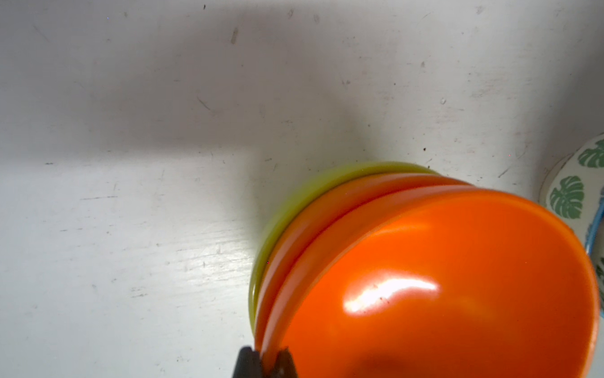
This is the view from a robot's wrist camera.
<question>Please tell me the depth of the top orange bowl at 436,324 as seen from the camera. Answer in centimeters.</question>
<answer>13.8 cm</answer>
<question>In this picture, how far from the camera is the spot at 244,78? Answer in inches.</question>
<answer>6.1 in</answer>
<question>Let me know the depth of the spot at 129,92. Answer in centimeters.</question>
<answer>14.1 cm</answer>
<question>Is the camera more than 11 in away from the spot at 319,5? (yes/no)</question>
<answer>no</answer>
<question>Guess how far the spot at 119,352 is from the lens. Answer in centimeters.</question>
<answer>17.4 cm</answer>
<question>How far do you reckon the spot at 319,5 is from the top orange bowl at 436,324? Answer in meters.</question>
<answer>0.151 m</answer>
